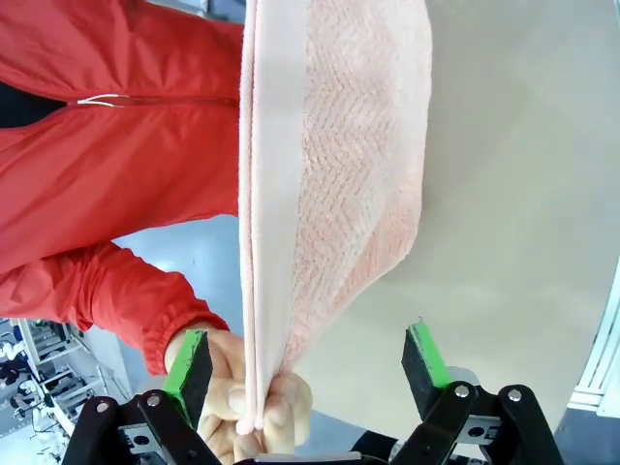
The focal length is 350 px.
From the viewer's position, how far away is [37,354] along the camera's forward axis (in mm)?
3345

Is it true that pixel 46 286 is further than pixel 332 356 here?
No

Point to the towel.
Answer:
[329,145]

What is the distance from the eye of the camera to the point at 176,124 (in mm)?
456

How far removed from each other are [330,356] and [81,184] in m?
0.54

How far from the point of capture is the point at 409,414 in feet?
2.01

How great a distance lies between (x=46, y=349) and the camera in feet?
12.09

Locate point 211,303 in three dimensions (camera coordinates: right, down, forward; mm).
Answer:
(-627, 422, 2173)

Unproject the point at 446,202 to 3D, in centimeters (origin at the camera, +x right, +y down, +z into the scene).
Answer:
(20.8, -5.3, 50.8)

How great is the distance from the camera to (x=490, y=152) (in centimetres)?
45.7

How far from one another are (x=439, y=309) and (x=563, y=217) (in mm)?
249

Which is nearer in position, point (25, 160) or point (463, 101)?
point (25, 160)

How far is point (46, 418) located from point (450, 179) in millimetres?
5378

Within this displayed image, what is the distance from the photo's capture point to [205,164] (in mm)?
533

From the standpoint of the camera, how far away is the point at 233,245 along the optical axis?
6.450 ft

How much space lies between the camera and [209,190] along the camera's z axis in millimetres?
585

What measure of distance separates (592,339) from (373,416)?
0.45m

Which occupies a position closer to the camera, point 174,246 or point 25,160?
point 25,160
